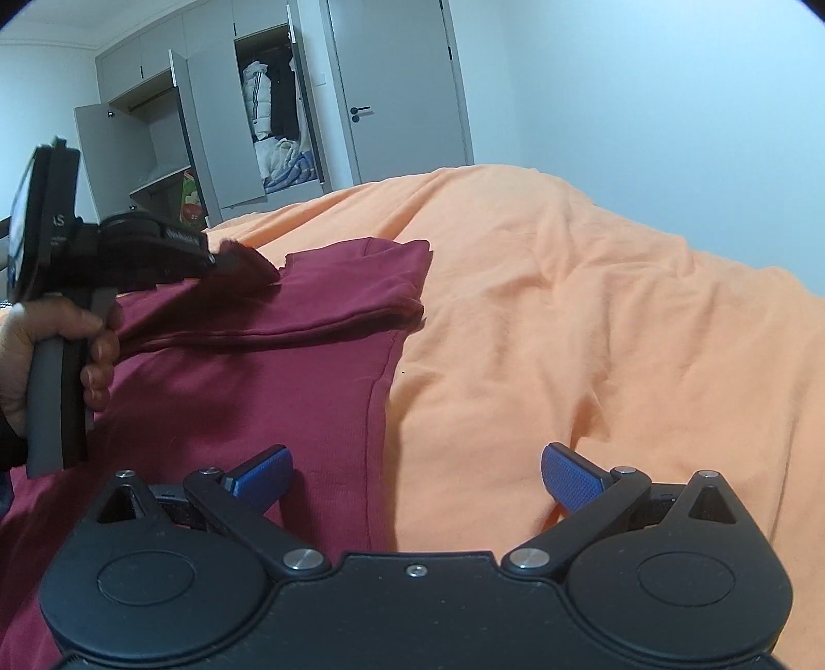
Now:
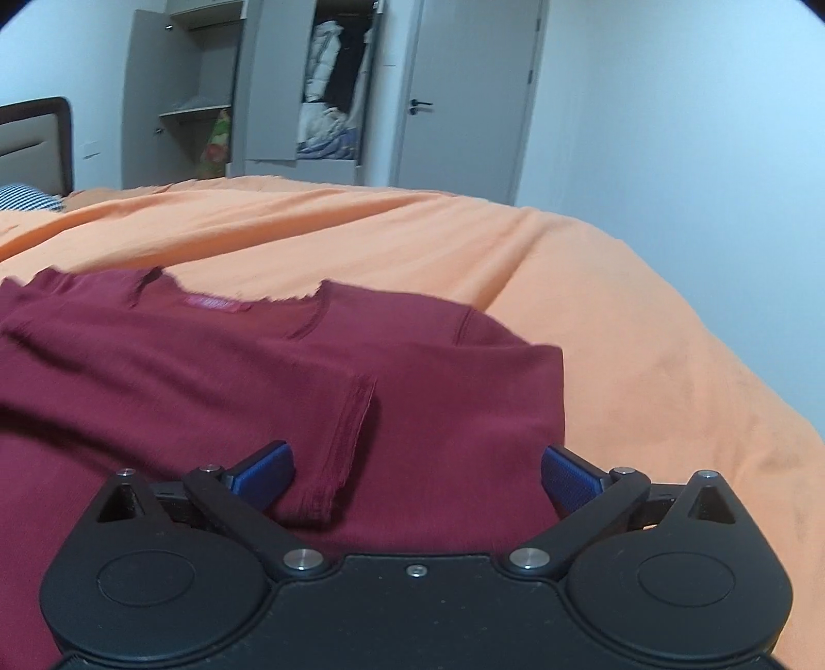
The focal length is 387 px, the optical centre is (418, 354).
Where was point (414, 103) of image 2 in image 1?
[354, 111]
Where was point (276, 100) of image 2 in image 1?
[230, 148]
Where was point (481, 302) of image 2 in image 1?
[390, 237]
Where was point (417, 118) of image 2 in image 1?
[361, 123]
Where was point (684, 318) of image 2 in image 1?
[552, 200]
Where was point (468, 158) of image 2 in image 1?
[419, 144]
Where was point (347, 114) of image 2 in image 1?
[297, 140]
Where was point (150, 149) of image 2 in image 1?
hidden
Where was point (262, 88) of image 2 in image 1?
[214, 141]
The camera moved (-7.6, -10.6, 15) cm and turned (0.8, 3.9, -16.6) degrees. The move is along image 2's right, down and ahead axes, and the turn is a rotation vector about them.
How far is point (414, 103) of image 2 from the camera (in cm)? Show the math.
Match in image 1: (354, 111)
Lens distortion: too large to triangulate
Depth by eye ≈ 221.0 cm
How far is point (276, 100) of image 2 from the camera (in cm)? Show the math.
Match in image 1: (230, 148)
Lens distortion: too large to triangulate
Depth by eye ≈ 209.5 cm
